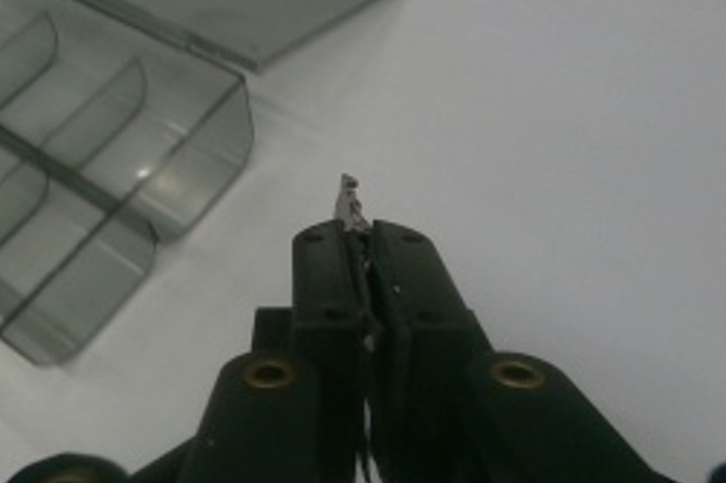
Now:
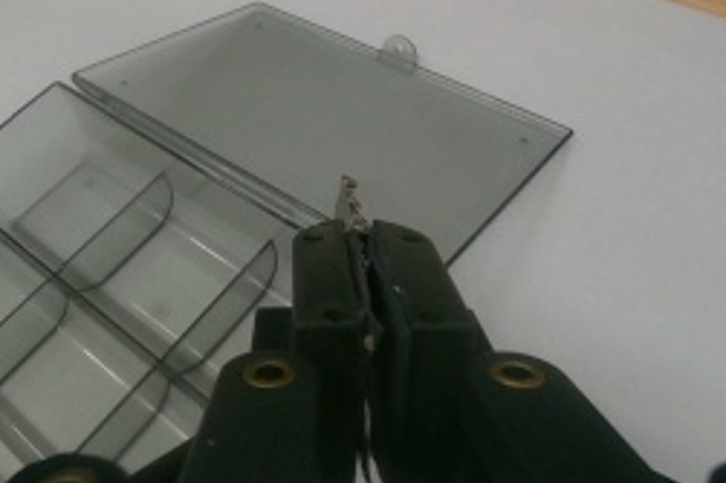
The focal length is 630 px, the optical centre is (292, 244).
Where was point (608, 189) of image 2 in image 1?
[435, 22]
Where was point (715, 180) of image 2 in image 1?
[523, 13]
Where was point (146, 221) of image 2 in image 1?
[34, 61]
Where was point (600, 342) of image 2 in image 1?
[414, 135]
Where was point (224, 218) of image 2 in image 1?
[104, 57]
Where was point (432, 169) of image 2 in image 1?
[288, 12]
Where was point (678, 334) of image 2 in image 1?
[477, 126]
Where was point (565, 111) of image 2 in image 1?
out of view
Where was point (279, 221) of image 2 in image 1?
[151, 56]
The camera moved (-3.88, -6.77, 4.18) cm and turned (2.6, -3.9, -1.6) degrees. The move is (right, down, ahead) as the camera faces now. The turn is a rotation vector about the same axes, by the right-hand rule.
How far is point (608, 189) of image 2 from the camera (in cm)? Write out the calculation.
Same point in image 1: (435, 22)
Lens distortion: small
With the camera's turn undone = (435, 22) rotated by (-2.6, 3.9, 1.6) degrees = (484, 55)
Shift in y = 55 − 189 = -134 px
Pixels from centre = 55 − 244 = -189 px
Depth = (focal length × move down − pixels from centre × move ahead) ÷ shift = (630 × (-6.77) − (-189) × 4.18) ÷ (-134) = (-4265.1 − (-790.02)) ÷ (-134) = -3475.08 ÷ (-134) = 25.9 cm
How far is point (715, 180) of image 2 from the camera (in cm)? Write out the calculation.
Same point in image 1: (523, 13)
Lens distortion: small
With the camera's turn undone = (523, 13) rotated by (-2.6, 3.9, 1.6) degrees = (575, 46)
Shift in x = 575 − 715 = -140 px
Pixels from centre = 575 − 292 = 283 px
Depth = (focal length × move right − pixels from centre × move ahead) ÷ shift = (630 × (-3.88) − 283 × 4.18) ÷ (-140) = (-2444.4 − 1182.94) ÷ (-140) = -3627.34 ÷ (-140) = 25.9 cm
